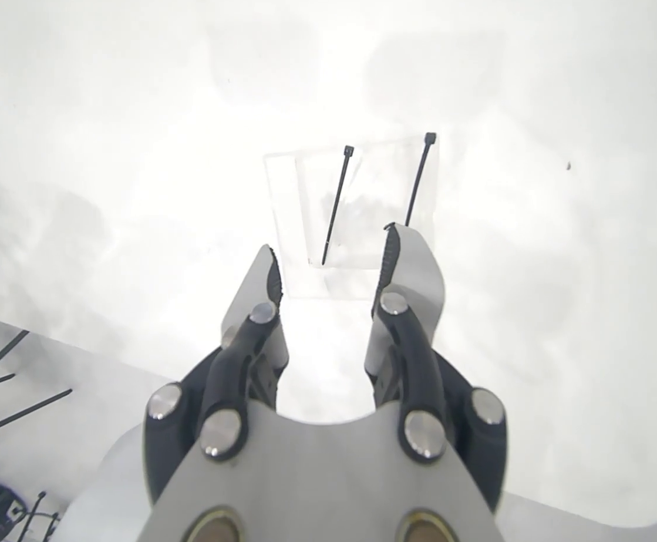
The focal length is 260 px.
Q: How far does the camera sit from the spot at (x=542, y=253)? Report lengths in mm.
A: Approximately 162 millimetres
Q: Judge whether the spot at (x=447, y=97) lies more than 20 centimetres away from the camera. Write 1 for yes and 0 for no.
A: 0
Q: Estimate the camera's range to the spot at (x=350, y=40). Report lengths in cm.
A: Approximately 13.8 centimetres
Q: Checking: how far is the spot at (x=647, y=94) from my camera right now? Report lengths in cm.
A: Approximately 11.4 centimetres
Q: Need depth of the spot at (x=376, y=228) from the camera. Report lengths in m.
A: Approximately 0.187 metres
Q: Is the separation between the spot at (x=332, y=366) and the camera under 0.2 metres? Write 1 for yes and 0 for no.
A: 0
